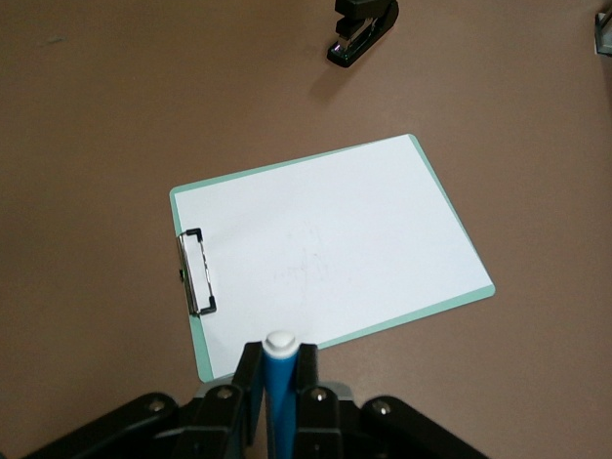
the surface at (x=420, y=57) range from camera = 21.7 inches
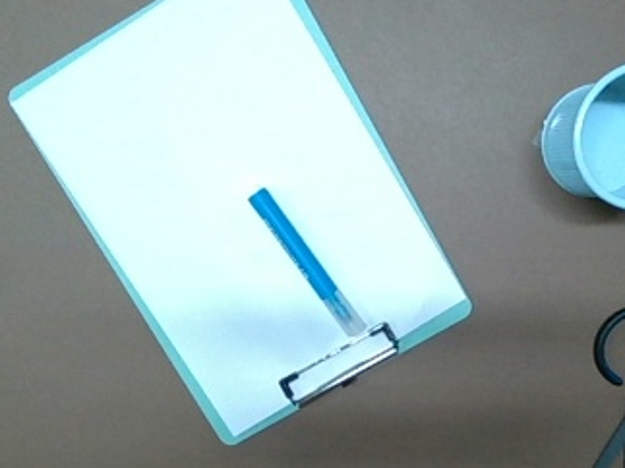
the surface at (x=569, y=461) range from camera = 22.1 inches
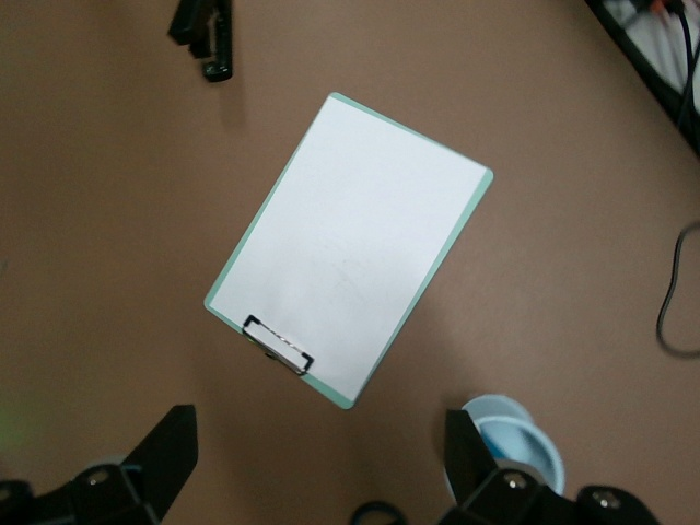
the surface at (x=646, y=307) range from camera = 16.3 inches
